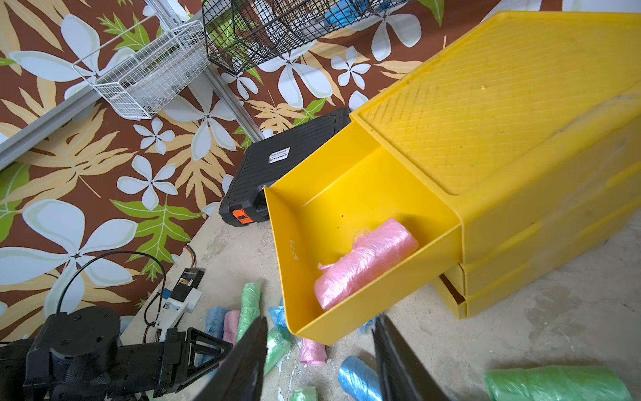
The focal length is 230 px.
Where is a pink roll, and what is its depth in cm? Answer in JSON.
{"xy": [381, 248], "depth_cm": 20.1}
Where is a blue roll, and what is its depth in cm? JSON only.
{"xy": [357, 376], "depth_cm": 27.8}
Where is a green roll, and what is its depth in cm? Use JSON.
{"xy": [548, 383], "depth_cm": 21.0}
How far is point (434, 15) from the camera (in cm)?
39.4
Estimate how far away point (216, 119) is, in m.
0.80
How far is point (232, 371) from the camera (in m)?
0.07
